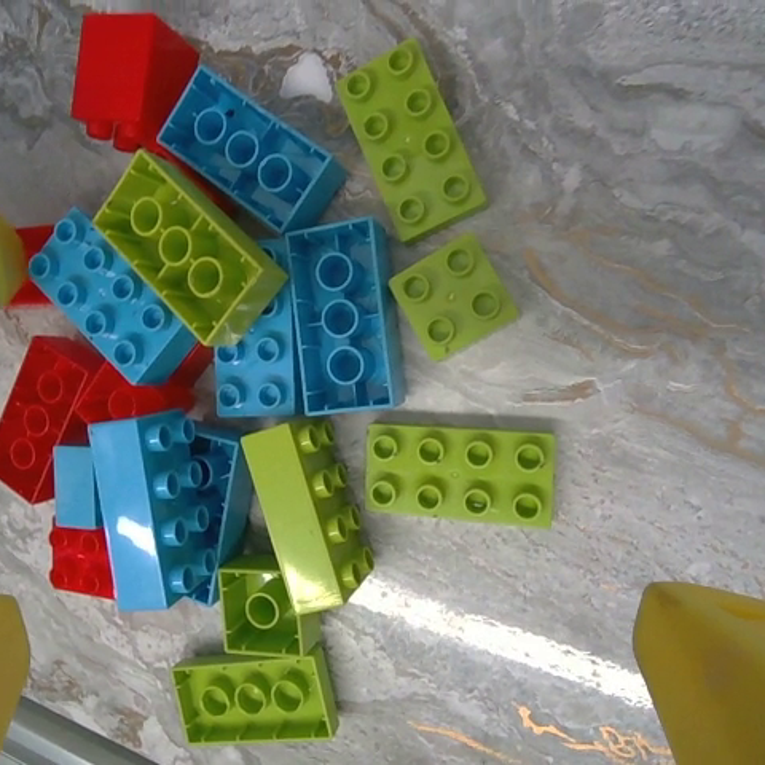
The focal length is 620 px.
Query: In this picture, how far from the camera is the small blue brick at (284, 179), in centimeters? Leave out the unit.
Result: 22.3
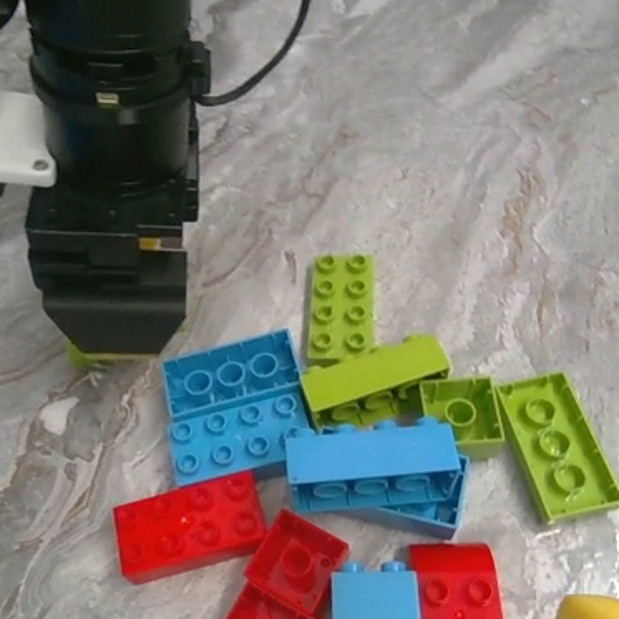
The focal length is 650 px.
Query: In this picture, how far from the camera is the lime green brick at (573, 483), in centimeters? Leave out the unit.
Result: 27.4
